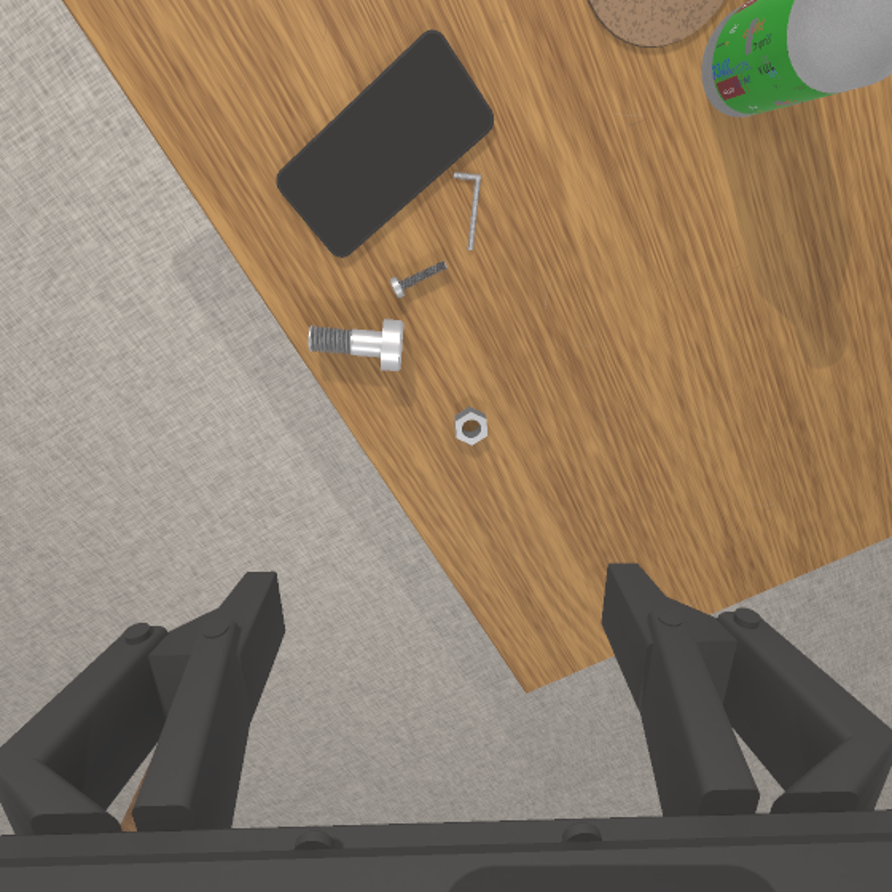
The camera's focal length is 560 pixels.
### Is the tool tip left of the nut located at 475,434? Return JSON.
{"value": true}

### After going 400 millimetres forward, am I still short of the bottle located at 795,53? Return JSON.
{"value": false}

### Should the end effector go left or right so it's aligned with the hex key located at 475,203? Return JSON.
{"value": "right"}

### How far in front of the end effector tip, along its axis, is the bolt located at 362,343 (millimetres)? No need to be exact. Return JSON.
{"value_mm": 298}

### I need the distance between the fingertips and pixel 862,54. Measure in millimetres. No need to be exact. Return JSON.
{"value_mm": 331}

### Along the approach axis only, how far from the fingertips to the phone located at 386,145 (millimetres)? No need to be exact. Return JSON.
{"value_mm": 315}

### Does the bolt located at 414,277 lie closer than 520 millimetres to the tips of the claw? Return JSON.
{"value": true}

### left or right to line up w/ the bolt located at 362,343? Return JSON.
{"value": "left"}

